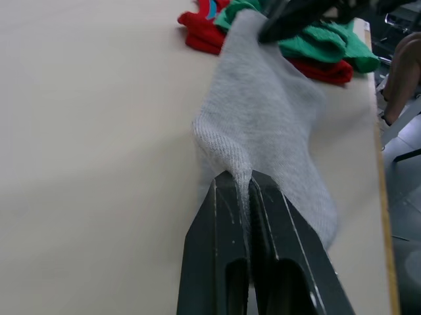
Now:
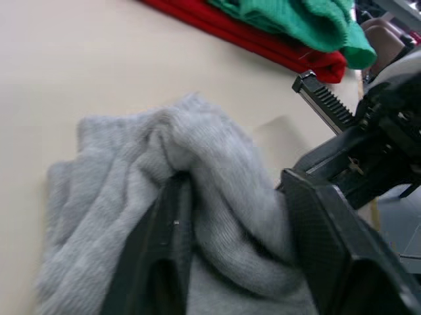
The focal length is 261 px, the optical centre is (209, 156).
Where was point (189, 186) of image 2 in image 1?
moved
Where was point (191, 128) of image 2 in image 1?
moved
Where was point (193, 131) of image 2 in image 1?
moved
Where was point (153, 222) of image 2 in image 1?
on the gripper
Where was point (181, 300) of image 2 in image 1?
on the gripper
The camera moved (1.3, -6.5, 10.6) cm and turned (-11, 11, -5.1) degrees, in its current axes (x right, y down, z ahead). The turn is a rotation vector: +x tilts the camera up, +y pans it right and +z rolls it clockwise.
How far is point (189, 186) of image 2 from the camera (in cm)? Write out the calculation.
In image 1: it moved, so can't triangulate
Estimated depth ≈ 8.3 cm
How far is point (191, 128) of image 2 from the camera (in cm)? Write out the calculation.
In image 1: it moved, so can't triangulate
Estimated depth ≈ 8.1 cm
